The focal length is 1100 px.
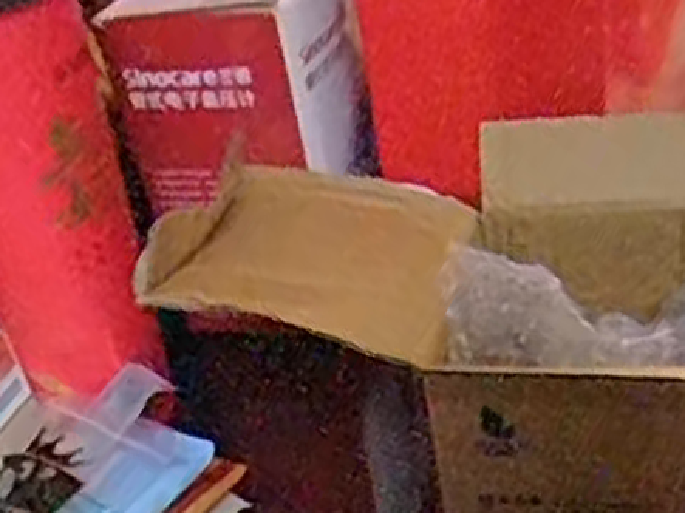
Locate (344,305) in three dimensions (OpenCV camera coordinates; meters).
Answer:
(0.001, 0.018, 0.407)

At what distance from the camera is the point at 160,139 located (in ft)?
1.902

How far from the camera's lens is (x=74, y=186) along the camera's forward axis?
498 millimetres

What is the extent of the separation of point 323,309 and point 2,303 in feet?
0.646

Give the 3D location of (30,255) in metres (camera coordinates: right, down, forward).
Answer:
(-0.140, 0.001, 0.513)

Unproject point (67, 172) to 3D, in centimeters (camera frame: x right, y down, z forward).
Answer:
(-11.7, -3.5, 49.3)

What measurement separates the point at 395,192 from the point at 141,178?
0.169 metres

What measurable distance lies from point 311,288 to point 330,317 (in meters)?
0.022

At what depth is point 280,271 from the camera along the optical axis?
428 mm

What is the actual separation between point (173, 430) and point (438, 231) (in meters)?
0.157

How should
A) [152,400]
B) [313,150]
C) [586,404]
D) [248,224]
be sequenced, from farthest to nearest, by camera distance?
[313,150] > [152,400] > [248,224] > [586,404]

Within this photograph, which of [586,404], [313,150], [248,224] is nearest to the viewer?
[586,404]

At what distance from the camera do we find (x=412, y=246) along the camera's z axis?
1.447 feet

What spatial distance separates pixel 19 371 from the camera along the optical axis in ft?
1.779

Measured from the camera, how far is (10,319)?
0.535 meters

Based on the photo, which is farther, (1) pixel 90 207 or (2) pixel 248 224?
(1) pixel 90 207

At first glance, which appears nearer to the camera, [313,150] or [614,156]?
[614,156]

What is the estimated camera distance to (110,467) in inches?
19.08

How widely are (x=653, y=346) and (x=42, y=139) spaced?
266mm

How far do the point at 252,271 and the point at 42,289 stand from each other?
0.474ft

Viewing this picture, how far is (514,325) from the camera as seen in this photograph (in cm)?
38.5

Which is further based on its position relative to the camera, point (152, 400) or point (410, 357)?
point (152, 400)

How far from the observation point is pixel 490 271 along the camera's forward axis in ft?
1.341
